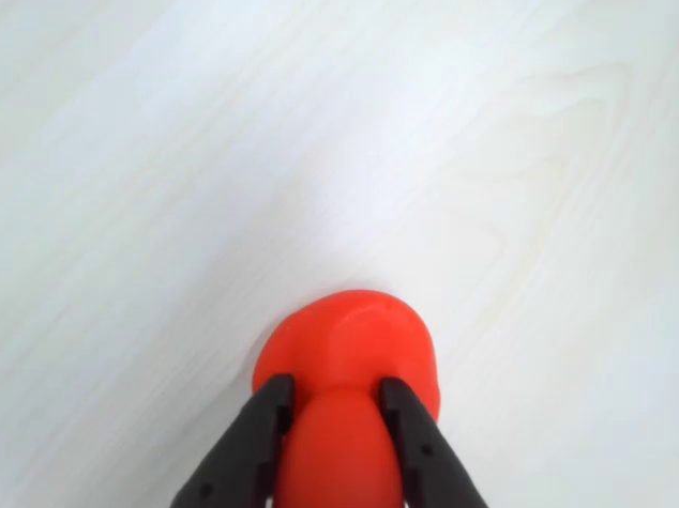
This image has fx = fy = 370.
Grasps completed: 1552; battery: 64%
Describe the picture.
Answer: A gripper with dark fingers is close to a smooth, rounded red object on a pale wood-grain surface.
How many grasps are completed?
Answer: 1552 grasps have been completed.
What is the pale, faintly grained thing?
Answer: A wood-look surface
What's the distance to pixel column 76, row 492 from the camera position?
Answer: about 11.3 centimeters
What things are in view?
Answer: A smooth red object, dark gripper fingers with a red part between them, and a pale wood-grain surface.
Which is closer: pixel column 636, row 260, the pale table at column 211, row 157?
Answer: the pale table at column 211, row 157
